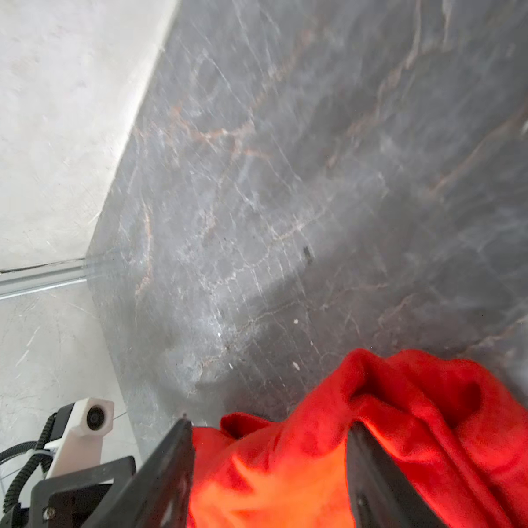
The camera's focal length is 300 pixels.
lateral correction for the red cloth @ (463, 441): Right 0.064 m.
